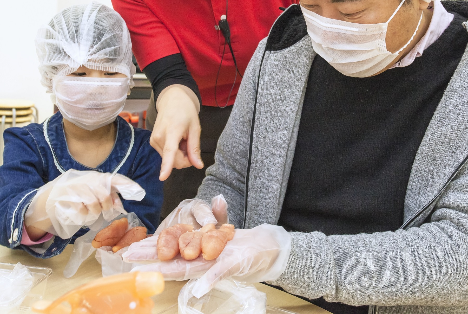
Query: Are the camera and the denim collar seen at 70,162 less than 70 centimetres apart? (Y/N)
Result: N
Query: How far does the black long-sleeve undershirt seen at 170,75 lie from the point of view of this shot? Answer in a sentence.
Result: The depth is 101.5 centimetres.
Query: what depth is the child's white face mask seen at 90,100 at
Tell me briefly.
Result: 96.8 centimetres.
Query: Distance of the mask ear loop seen at 412,36 from the lens? Tell me briefly.
Result: Close to 80.8 centimetres.
Query: What is the distance between the black long-sleeve undershirt seen at 170,75 and the mask ear loop seen at 412,36, measured point to point? Tell me briefly.
Result: About 41.2 centimetres, straight-line.
Query: From this vantage point, how far off is the surface at 305,114? Tell me briefly.
Result: Depth: 90.7 centimetres.
Query: Depth to the surface at 370,115, please. Tell me briefly.
Result: About 87.3 centimetres.
Query: What is the depth value of the surface at 21,236? Tell me briefly.
Result: Somewhere near 84.0 centimetres.
